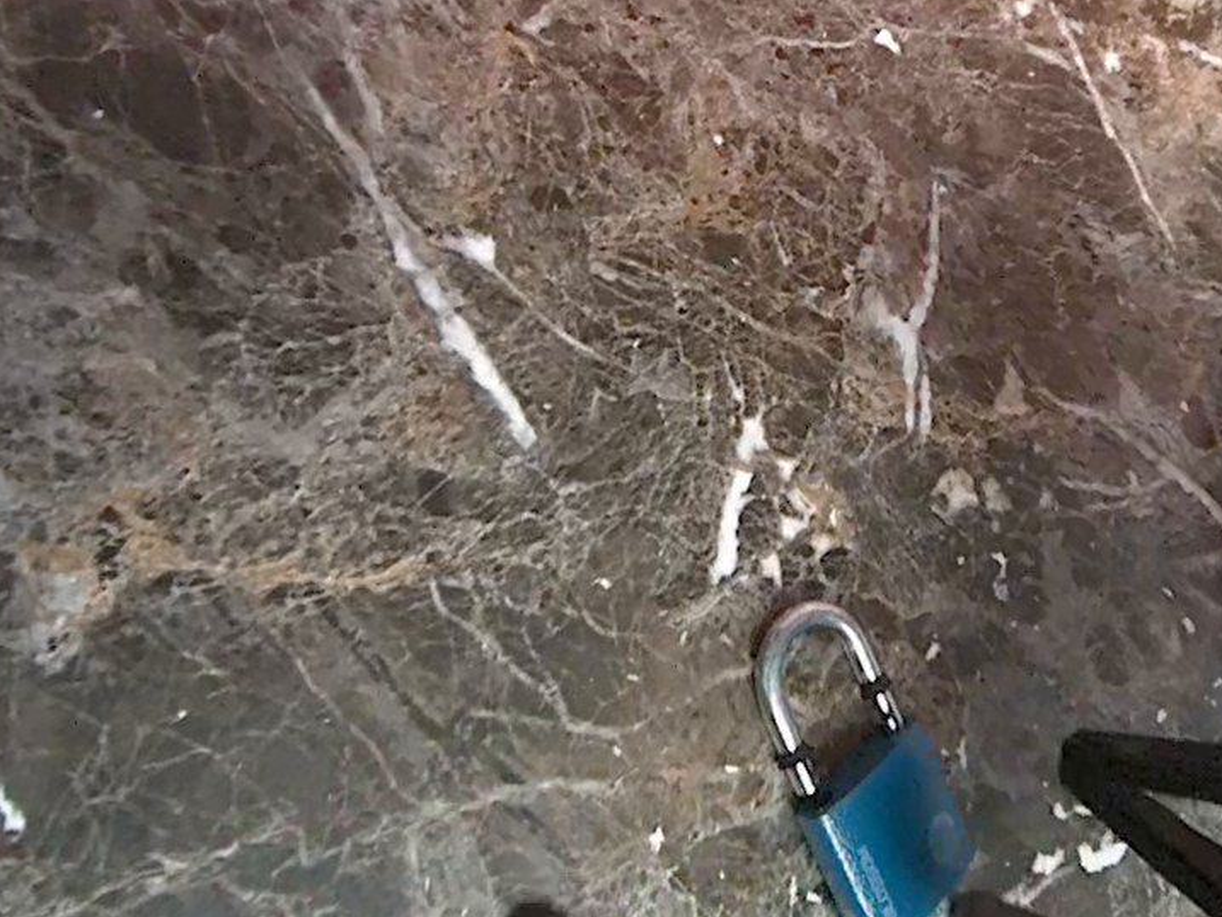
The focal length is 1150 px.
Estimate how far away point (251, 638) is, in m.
0.213
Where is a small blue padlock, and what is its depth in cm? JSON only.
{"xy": [885, 829], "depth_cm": 26.3}
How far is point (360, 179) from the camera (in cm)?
24.1
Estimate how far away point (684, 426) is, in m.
0.271
